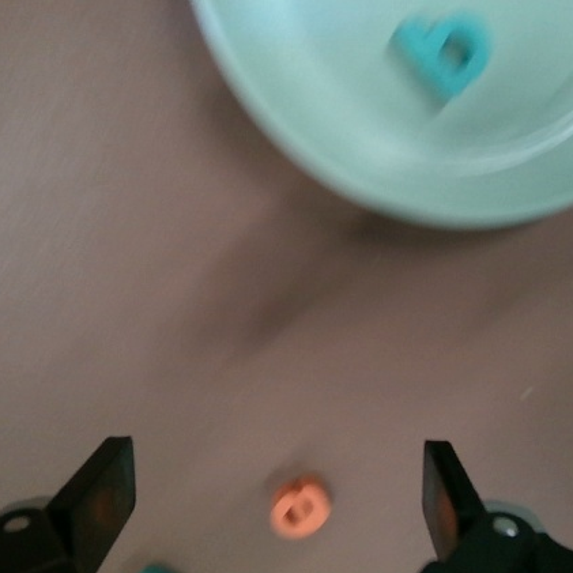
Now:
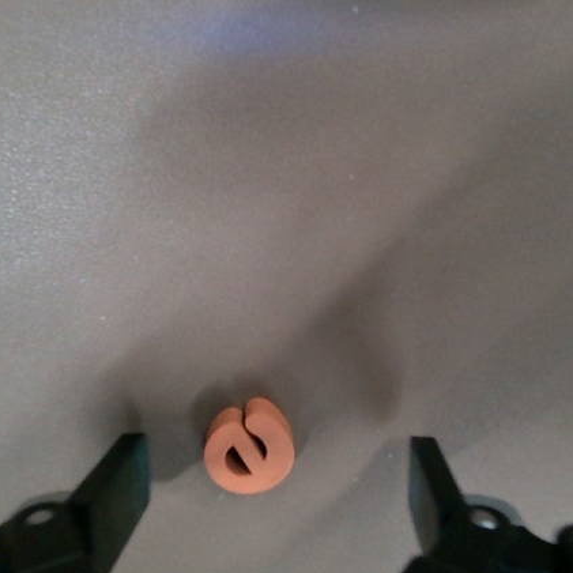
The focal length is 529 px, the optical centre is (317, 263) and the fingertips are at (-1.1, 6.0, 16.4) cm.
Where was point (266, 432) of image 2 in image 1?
[311, 497]
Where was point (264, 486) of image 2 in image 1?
[306, 533]
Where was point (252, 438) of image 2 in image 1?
[302, 503]
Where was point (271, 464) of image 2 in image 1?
[312, 518]
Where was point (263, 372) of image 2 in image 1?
[312, 459]
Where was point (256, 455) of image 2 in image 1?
[303, 513]
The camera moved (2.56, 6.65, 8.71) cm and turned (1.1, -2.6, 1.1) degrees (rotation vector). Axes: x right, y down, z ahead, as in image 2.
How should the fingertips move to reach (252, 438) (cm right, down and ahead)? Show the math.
Match in image 1: (302, 503)
Lens distortion: small
Corrected for the turn = (302, 503) rotated by (-1.1, 2.6, -1.1) degrees = (331, 515)
Shift in x = 331 - 252 = 79 px
Pixels from centre = 331 - 317 = 14 px
Depth = (focal length * move right - pixels from centre * move ahead) / shift = (529 * 2.56 - 14 * 8.71) / 79 = (1354.24 - 121.94) / 79 = 1232.3 / 79 = 15.6 cm
Right of the camera = (x - centre x) * depth / focal length = (252 - 317) * 15.6 / 529 = -1.9 cm
Down from the camera = (y - centre y) * depth / focal length = (438 - 263) * 15.6 / 529 = 5.2 cm
Offset = (right, down, depth) - fingertips = (-1.9, 5.2, 15.6) - (-1.1, 6.0, 16.4) = (-0.8, -0.8, -0.8) cm
If I closed now, would that point be between the fingertips? yes
